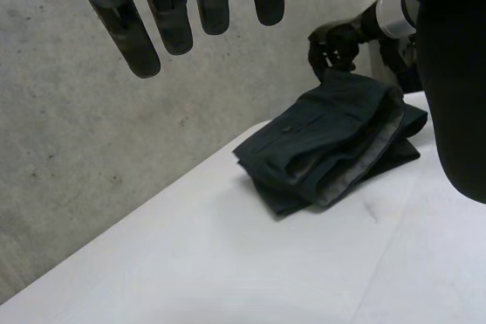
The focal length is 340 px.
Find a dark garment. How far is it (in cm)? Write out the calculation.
Location: (342, 134)
Opposite edges: (268, 203), (398, 92)
Size in the image = sqrt((398 - 268)**2 + (203 - 92)**2) = 171 px
Physical size ~ 23.2 cm
Depth = focal length * physical size / size in the image = 340 * 23.2 / 171 = 46.1 cm
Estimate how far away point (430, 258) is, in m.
0.295
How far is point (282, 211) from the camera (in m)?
0.457
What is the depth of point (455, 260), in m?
0.284
